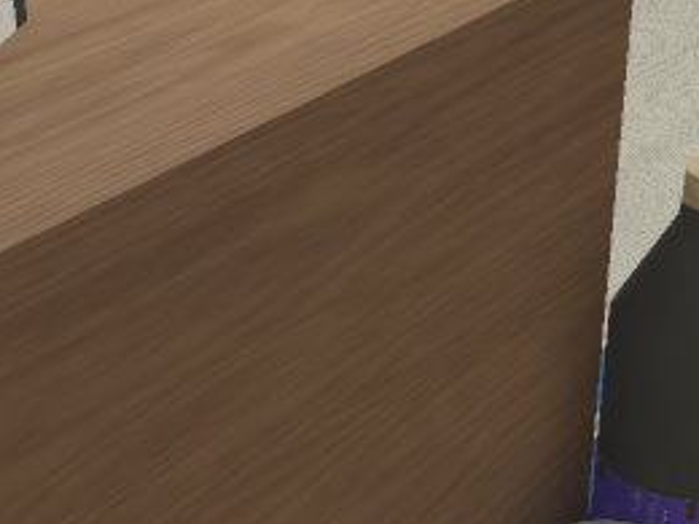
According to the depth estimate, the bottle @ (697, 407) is 29.4 in from the camera.
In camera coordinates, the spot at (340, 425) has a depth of 24.1 in.
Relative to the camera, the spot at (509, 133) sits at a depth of 25.6 in.
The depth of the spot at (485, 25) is 24.0 in.
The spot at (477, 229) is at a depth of 25.7 in.
